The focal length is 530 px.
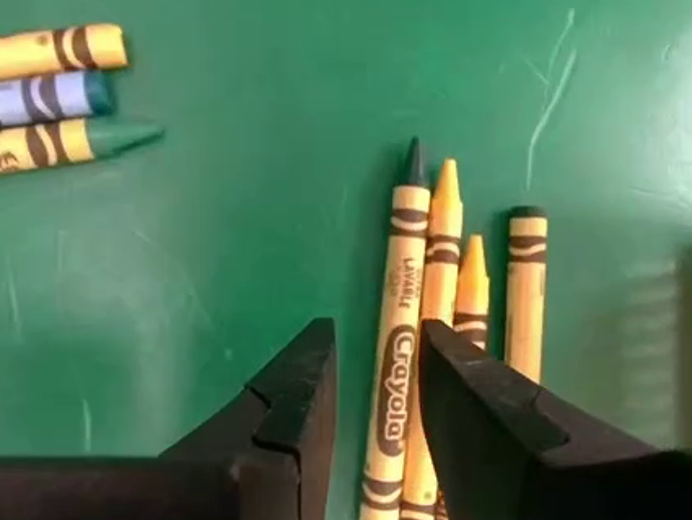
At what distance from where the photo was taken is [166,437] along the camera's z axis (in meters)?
0.11

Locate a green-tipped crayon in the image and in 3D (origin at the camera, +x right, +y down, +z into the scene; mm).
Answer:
[399, 369], at (12, 24, 118)

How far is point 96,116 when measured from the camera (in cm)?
11.1

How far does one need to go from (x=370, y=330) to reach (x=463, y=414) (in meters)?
0.04

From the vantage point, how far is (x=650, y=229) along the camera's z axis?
14.2cm

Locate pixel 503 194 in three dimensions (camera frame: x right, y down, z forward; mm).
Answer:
(39, -16, 133)

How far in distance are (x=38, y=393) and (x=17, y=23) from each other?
7.8cm

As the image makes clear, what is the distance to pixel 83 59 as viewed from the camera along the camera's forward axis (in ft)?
0.35

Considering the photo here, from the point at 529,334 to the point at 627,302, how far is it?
34 millimetres

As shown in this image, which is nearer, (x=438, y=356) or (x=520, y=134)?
(x=438, y=356)

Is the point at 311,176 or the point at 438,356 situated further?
the point at 311,176

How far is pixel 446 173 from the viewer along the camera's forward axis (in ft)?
0.41

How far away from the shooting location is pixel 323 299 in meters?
0.12

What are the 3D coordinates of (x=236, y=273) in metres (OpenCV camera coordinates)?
(-0.024, 0.003, 0.118)

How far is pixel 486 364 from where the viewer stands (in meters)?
0.09

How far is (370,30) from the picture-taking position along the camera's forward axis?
0.416 ft

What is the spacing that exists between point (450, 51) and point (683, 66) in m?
0.07
